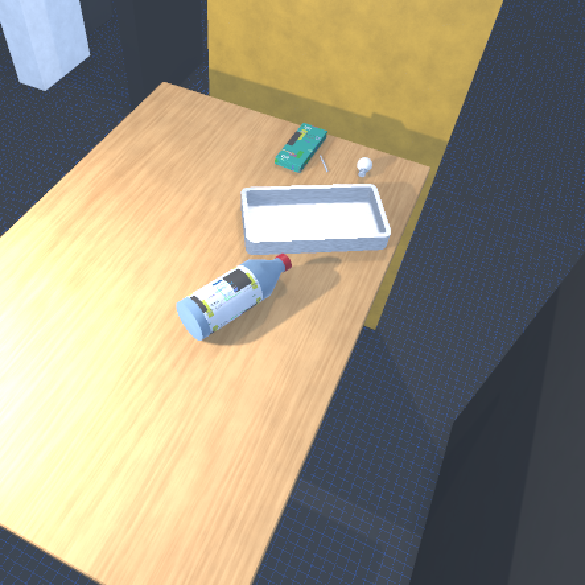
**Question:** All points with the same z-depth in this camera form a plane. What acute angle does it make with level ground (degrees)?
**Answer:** 38

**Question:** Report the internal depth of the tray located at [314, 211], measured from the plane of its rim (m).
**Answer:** 0.026

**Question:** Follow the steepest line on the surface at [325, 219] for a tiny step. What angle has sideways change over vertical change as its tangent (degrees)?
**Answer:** 90

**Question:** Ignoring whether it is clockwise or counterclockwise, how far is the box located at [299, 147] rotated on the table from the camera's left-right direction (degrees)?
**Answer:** 64

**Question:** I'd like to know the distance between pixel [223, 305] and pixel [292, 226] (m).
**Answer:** 0.256

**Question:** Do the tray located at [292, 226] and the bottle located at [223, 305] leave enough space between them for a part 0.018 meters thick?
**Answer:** yep

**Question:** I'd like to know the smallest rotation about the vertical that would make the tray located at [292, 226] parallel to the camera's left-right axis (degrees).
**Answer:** 8

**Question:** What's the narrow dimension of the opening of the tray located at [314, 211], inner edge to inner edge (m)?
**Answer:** 0.121

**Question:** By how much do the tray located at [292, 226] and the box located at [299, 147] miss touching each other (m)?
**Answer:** 0.073

